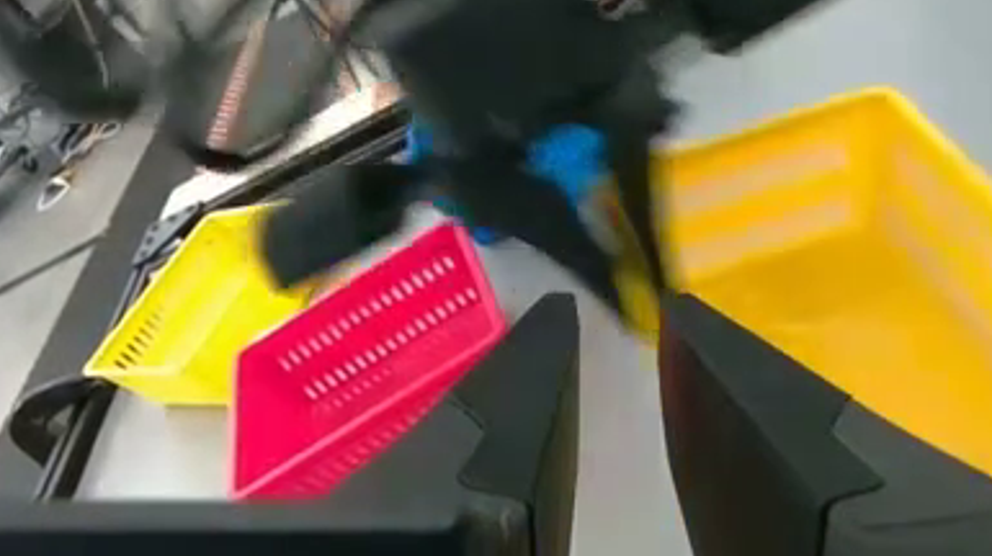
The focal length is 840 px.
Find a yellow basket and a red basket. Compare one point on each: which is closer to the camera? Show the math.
Yellow basket: pixel (859, 248), depth: about 40.3 cm
Red basket: pixel (356, 366), depth: about 52.2 cm
Comparison: 40.3 < 52.2
Answer: yellow basket
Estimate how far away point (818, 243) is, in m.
0.413
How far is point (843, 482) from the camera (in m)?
0.061
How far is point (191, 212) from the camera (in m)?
0.827
